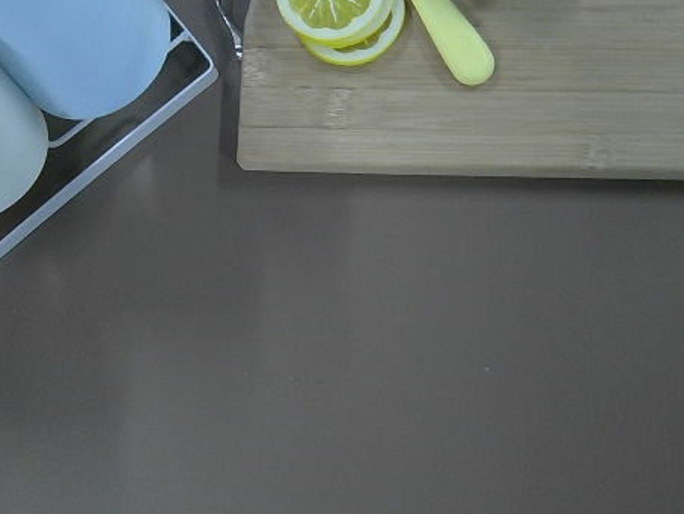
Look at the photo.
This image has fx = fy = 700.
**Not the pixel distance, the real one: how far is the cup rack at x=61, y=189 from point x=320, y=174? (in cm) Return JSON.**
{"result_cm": 14.8}

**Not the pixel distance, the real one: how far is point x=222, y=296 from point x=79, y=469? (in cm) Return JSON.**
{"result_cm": 12.3}

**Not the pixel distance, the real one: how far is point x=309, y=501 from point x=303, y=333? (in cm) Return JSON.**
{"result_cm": 8.8}

